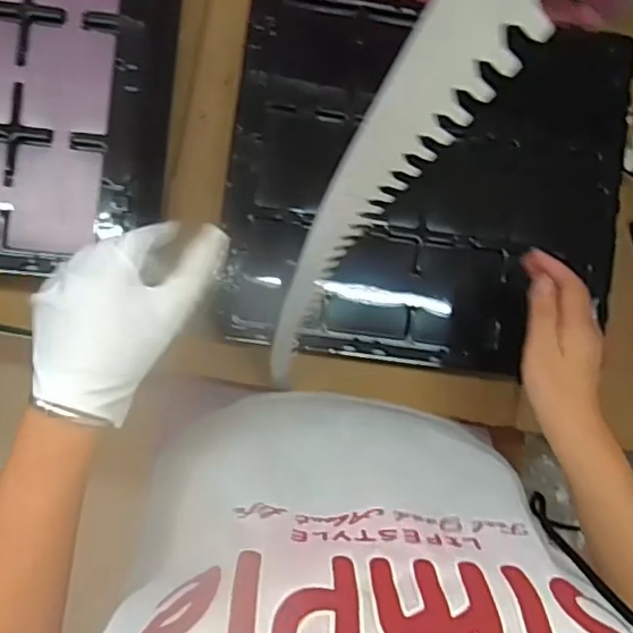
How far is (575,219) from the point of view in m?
0.618

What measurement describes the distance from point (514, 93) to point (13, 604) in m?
0.571

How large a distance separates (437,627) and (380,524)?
2.89 inches

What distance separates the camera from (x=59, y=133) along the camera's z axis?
54.6cm

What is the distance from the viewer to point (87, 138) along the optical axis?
550 millimetres

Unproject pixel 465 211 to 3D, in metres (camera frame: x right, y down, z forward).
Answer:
(0.140, -0.102, 0.618)

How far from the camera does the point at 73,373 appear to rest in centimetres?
41.9

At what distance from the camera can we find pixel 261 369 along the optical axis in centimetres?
62.5

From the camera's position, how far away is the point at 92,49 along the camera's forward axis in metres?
0.547

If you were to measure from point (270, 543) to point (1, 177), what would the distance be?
408 mm

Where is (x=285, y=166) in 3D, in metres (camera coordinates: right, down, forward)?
(-0.031, -0.142, 0.599)

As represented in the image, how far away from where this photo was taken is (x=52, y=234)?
1.800ft

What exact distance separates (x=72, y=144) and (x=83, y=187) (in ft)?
0.126

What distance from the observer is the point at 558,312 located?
1.650 ft

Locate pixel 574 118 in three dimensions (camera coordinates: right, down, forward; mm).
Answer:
(242, -190, 612)

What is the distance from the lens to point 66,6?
0.543m

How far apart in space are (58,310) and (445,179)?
1.216 ft
